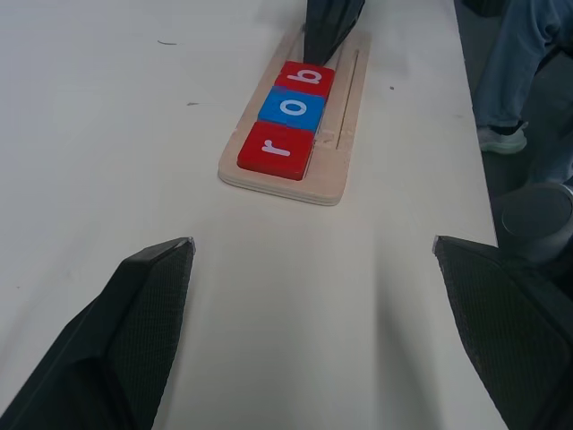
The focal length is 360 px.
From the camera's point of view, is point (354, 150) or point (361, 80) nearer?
point (354, 150)

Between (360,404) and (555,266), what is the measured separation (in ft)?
1.011

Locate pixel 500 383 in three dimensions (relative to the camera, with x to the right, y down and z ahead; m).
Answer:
(0.045, 0.035, 0.073)

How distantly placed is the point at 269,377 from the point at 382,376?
0.136 ft

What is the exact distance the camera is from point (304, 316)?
0.461ft

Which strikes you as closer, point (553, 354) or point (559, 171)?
point (553, 354)

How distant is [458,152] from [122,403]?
20.8 centimetres

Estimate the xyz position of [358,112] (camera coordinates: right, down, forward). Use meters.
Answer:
(0.044, -0.064, 0.217)

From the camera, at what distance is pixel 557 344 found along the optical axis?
6.1 centimetres

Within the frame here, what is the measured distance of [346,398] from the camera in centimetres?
12.4

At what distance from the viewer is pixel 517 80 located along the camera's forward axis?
94.6 centimetres

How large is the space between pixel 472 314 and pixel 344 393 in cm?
6.2

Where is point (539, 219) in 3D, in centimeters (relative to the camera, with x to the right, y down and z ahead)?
(25.1, 0.2, 34.6)

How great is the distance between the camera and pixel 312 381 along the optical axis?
12.7 cm

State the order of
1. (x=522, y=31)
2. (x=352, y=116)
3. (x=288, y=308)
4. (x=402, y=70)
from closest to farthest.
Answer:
(x=288, y=308) < (x=352, y=116) < (x=402, y=70) < (x=522, y=31)

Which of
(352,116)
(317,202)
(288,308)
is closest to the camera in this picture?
(288,308)

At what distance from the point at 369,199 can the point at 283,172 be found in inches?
1.80

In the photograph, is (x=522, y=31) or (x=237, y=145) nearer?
(x=237, y=145)

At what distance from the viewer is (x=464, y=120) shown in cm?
22.6

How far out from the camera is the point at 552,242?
0.327m

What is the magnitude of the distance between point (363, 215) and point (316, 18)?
148 mm

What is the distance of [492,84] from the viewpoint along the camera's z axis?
3.186 feet

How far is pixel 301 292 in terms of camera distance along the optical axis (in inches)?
5.78
